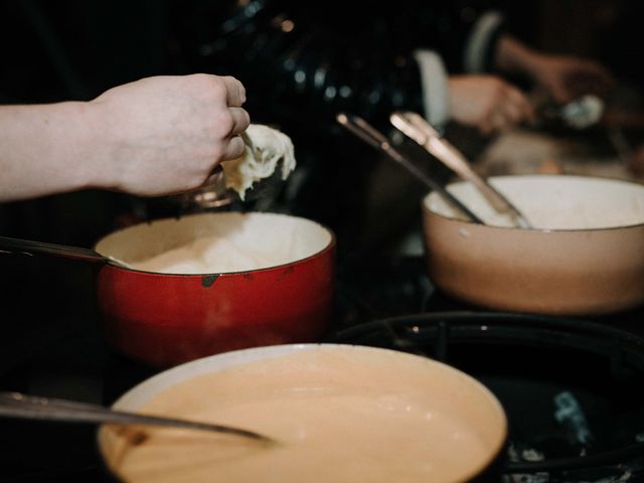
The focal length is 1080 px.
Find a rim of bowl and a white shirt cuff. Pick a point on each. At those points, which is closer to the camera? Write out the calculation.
Rim of bowl: pixel (221, 274), depth: about 83.5 cm
White shirt cuff: pixel (434, 87), depth: about 148.3 cm
Comparison: 83.5 < 148.3
Closer to the camera: rim of bowl
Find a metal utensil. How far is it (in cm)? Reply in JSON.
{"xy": [400, 159], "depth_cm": 100.4}
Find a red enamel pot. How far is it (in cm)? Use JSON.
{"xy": [216, 295], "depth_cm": 83.8}
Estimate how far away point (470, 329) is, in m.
0.952
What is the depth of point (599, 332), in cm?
93.1
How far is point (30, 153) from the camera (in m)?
0.760
